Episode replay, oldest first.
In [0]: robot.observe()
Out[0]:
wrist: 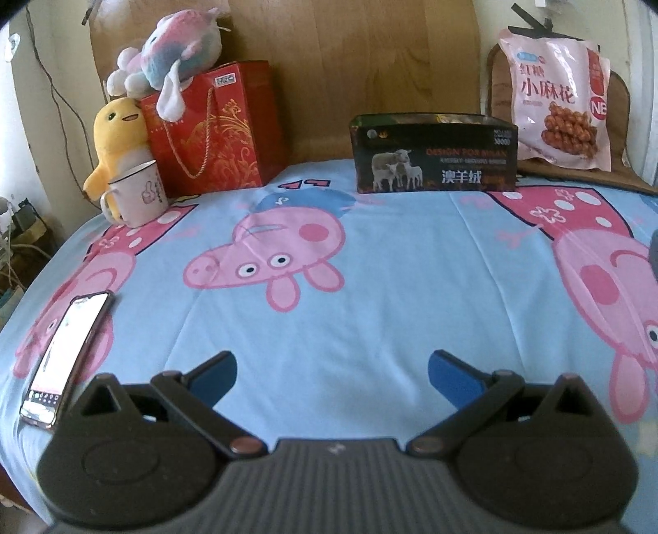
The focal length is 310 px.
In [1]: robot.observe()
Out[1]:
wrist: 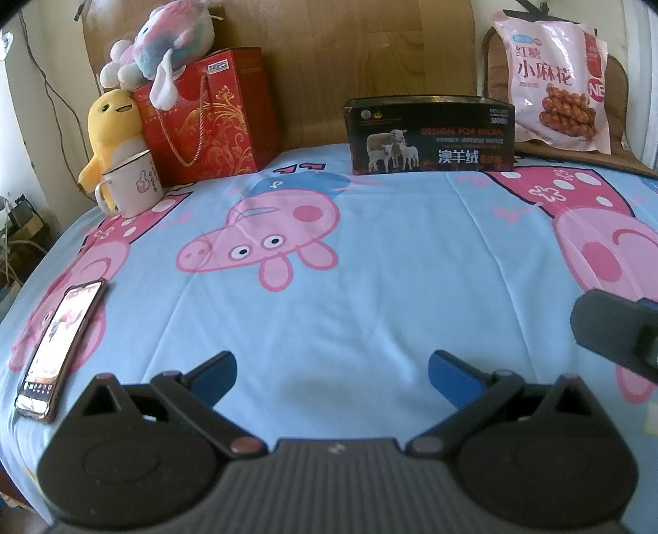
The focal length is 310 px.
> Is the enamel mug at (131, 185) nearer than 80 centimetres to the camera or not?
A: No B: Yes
B
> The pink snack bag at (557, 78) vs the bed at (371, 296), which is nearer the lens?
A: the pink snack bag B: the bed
B
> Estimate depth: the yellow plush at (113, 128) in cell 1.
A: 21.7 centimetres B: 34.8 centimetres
B
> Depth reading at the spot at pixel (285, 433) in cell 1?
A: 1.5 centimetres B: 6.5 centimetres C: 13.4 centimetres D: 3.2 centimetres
C
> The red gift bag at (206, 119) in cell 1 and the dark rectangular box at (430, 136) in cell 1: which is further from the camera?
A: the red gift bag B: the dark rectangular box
A
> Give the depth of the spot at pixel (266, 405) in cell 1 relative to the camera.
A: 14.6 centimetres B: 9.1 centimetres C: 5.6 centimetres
A
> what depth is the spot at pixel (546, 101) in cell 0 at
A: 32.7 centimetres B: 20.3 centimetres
A
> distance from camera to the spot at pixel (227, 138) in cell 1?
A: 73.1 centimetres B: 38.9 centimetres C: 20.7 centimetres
B
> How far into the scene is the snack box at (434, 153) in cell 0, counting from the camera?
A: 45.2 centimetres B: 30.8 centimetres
B
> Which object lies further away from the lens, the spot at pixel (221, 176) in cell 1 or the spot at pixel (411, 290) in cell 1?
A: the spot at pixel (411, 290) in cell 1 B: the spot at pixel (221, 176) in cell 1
B
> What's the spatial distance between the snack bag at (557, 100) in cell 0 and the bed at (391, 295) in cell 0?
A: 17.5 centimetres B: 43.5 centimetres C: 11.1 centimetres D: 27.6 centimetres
B
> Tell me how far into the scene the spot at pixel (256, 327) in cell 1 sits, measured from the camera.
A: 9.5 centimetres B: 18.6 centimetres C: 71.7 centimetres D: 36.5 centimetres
B
